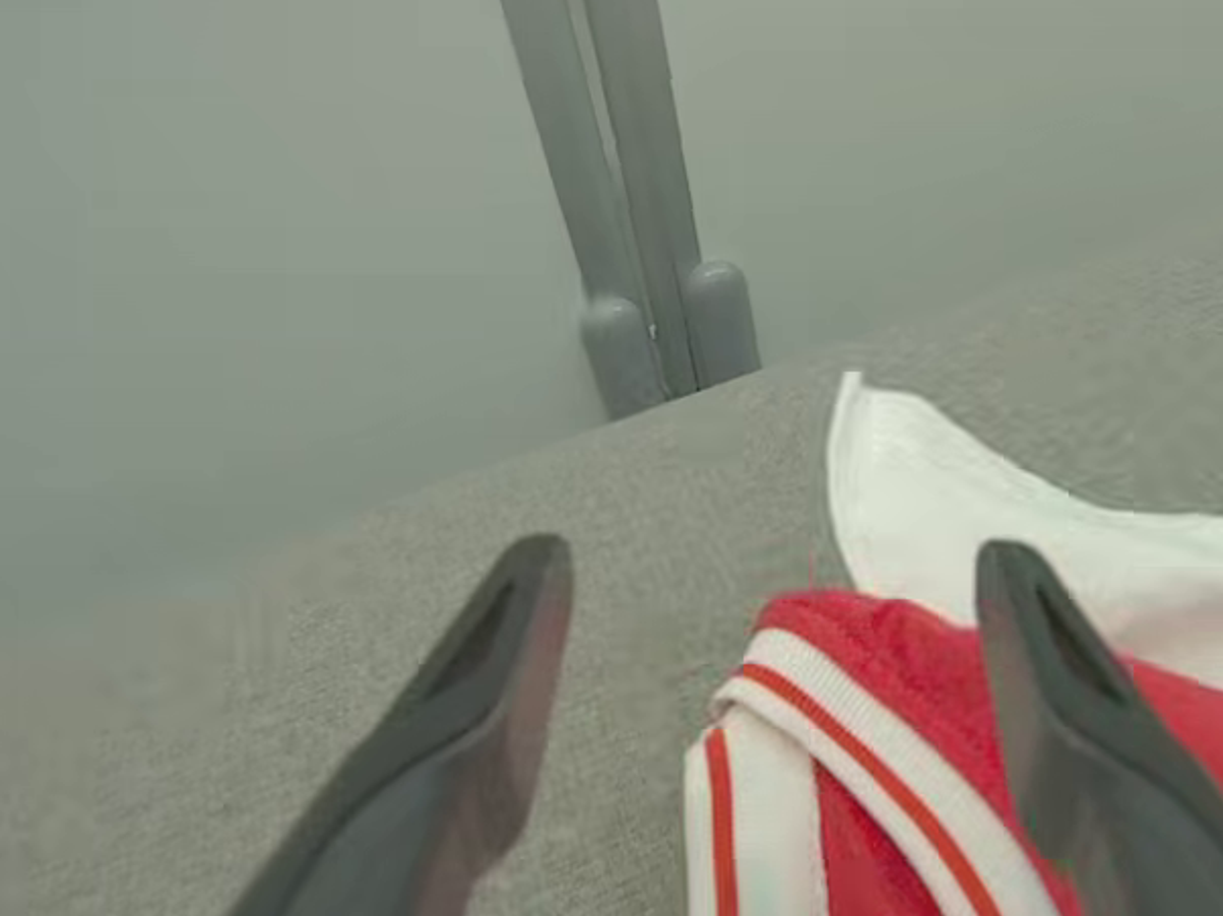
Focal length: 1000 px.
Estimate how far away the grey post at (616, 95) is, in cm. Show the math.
Real size ≈ 7.6 cm
Edge pixels: (533, 117), (670, 81)
Size in the image = √((670 − 533)² + (117 − 81)²) = 142 px
Depth = focal length × real size / size in the image = 1000 × 7.6 / 142 = 53.5 cm
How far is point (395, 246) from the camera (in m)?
0.53
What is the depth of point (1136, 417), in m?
0.28
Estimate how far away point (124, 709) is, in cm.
25.0
